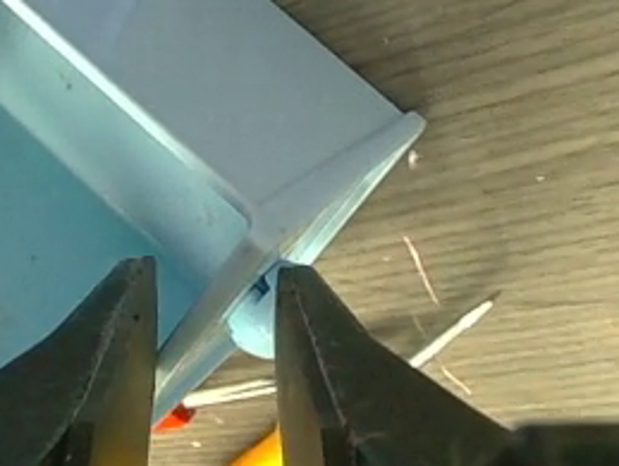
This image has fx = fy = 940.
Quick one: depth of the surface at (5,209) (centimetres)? 21.2cm.
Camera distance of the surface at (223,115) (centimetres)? 15.1cm.
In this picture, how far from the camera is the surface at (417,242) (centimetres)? 20.7cm.
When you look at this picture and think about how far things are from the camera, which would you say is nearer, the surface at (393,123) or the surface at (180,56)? The surface at (180,56).
